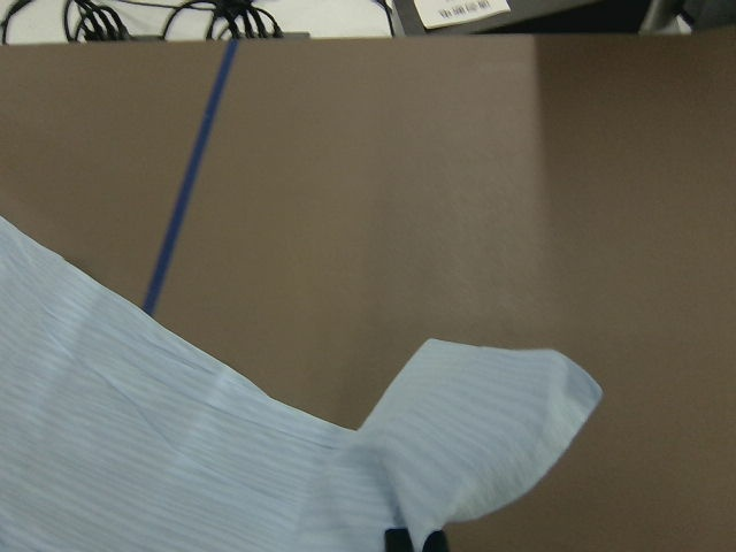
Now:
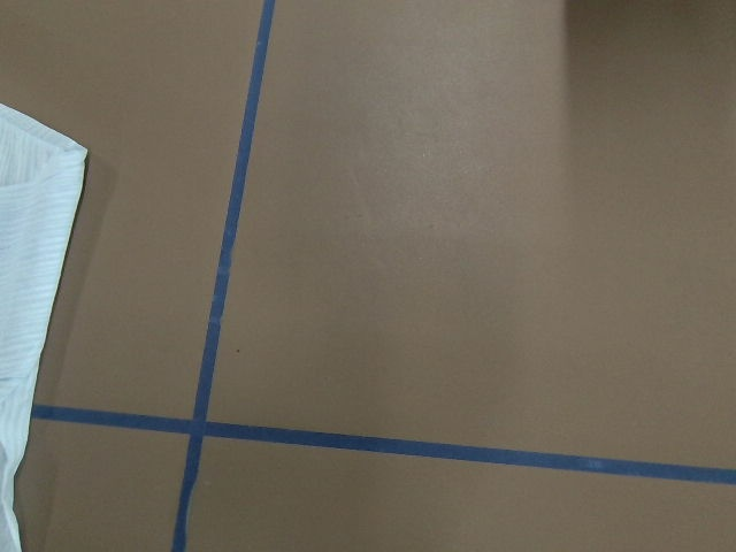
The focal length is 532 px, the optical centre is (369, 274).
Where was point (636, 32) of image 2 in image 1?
[626, 84]
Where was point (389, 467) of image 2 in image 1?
out of view
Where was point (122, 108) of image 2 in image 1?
[61, 183]
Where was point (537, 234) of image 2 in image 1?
[511, 311]
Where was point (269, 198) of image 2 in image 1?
[196, 273]
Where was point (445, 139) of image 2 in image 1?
[401, 205]
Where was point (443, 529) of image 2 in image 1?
out of view
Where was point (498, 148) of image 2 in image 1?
[463, 213]
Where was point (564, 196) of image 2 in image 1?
[544, 265]
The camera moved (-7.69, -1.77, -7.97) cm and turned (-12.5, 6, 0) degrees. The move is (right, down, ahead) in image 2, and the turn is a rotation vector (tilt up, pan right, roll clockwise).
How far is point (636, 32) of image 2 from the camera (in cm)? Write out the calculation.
Same point in image 1: (626, 84)
Lens distortion: small
Corrected for the turn = (626, 84) rotated by (12.5, -6, 0) degrees = (584, -47)
Shift in y = -47 - 32 = -79 px
Pixels from centre = -47 - 274 = -321 px
Depth = (focal length * move down - pixels from centre * move ahead) / shift = (532 * (-1.77) - (-321) * (-7.97)) / (-79) = (-941.64 - 2558.37) / (-79) = -3500.01 / (-79) = 44.3 cm
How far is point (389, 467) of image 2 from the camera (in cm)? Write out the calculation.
Same point in image 1: out of view, so can't triangulate
Depth by eye ~ 37.2 cm
